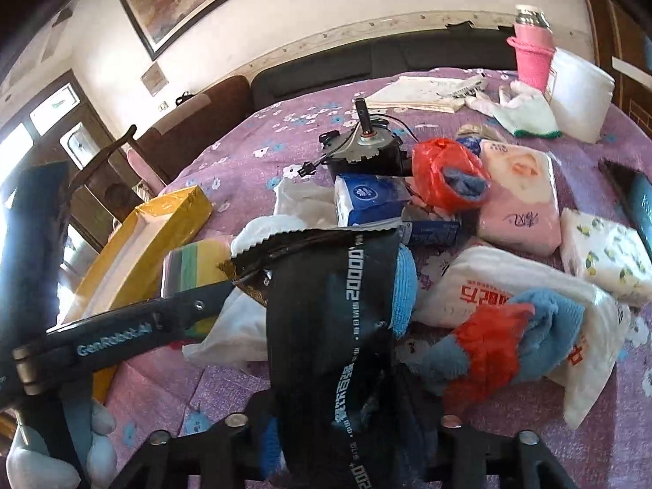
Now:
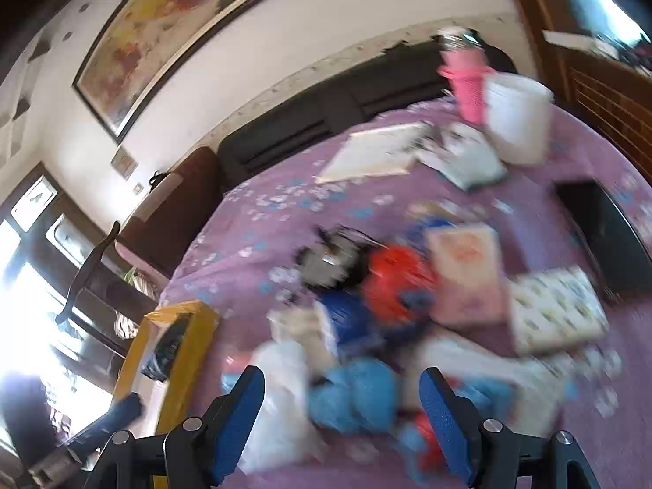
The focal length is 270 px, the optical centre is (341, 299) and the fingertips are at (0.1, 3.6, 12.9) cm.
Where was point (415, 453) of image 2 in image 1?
[447, 378]
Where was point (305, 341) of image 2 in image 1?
[312, 221]
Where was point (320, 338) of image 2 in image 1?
[331, 222]
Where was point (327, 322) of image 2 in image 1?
[347, 196]
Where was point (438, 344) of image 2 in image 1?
[485, 248]
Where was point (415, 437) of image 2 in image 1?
[451, 355]
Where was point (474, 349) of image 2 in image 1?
[530, 262]
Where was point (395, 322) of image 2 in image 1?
[432, 214]
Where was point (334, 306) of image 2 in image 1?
[359, 184]
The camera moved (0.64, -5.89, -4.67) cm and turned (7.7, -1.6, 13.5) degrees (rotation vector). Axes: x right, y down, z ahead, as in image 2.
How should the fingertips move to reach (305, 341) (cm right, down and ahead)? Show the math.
Same point in image 1: (312, 221)
Lens distortion: small
Corrected for the turn = (312, 221) rotated by (-7.7, 1.6, -13.5) degrees = (308, 267)
Shift in y = 267 - 341 = -74 px
Pixels from centre = 267 - 299 = -32 px
Depth = (focal length * move down - pixels from centre * move ahead) / shift = (270 * (-5.89) - (-32) * (-4.67)) / (-74) = (-1590.3 - 149.44) / (-74) = -1739.74 / (-74) = 23.5 cm
Right of the camera = (x - centre x) * depth / focal length = (305 - 341) * 23.5 / 270 = -3.1 cm
Down from the camera = (y - centre y) * depth / focal length = (341 - 299) * 23.5 / 270 = 3.7 cm
From the fingertips = (right, down, depth) - fingertips = (-3.1, 3.7, 23.5) - (0.1, 3.6, 12.9) = (-3.2, 0.1, 10.6) cm
If I closed now, would that point be between the fingertips? no
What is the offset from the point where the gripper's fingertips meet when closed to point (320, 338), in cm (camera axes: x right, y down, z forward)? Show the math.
Same point in image 1: (331, 222)
Lens distortion: small
Corrected for the turn = (331, 222) rotated by (-7.7, 1.6, -13.5) degrees = (326, 263)
Shift in y = 263 - 338 = -75 px
Pixels from centre = 263 - 299 = -36 px
Depth = (focal length * move down - pixels from centre * move ahead) / shift = (270 * (-5.89) - (-36) * (-4.67)) / (-75) = (-1590.3 - 168.12) / (-75) = -1758.42 / (-75) = 23.4 cm
Right of the camera = (x - centre x) * depth / focal length = (320 - 341) * 23.4 / 270 = -1.8 cm
Down from the camera = (y - centre y) * depth / focal length = (338 - 299) * 23.4 / 270 = 3.4 cm
From the fingertips = (right, down, depth) - fingertips = (-1.8, 3.4, 23.4) - (0.1, 3.6, 12.9) = (-1.9, -0.2, 10.5) cm
If I closed now, would that point be between the fingertips? no
